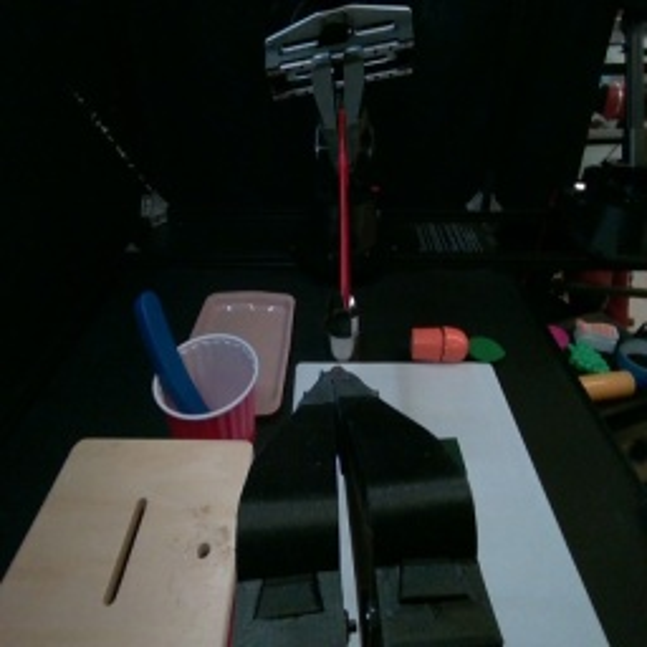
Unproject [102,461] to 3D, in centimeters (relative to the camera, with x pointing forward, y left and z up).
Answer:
(29.6, 17.1, -7.8)

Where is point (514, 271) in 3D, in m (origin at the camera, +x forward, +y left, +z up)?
(0.748, -0.364, 0.077)

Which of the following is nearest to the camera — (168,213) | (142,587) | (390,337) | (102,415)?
(142,587)

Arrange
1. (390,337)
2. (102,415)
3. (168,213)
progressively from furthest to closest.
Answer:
(168,213), (390,337), (102,415)

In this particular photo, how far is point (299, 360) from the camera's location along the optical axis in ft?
1.867

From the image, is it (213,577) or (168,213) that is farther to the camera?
(168,213)

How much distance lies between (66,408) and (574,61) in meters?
0.976

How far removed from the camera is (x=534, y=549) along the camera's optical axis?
0.371m

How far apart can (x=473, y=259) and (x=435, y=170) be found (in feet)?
0.612

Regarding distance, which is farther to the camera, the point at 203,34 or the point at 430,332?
the point at 203,34

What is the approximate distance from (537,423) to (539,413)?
18mm

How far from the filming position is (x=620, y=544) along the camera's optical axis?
373mm

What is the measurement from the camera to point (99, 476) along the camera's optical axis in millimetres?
287

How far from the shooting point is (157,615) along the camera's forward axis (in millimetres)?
219

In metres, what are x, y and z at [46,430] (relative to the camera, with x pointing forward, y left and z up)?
(0.491, 0.355, -0.101)

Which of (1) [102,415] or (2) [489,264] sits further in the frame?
(2) [489,264]

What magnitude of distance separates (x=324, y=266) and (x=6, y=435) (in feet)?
1.628

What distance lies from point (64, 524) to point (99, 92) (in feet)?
2.197

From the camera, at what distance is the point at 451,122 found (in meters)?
0.806

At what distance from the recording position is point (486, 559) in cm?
36.5

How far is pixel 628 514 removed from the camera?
39.6cm

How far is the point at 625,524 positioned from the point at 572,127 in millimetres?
641

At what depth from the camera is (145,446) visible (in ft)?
1.001
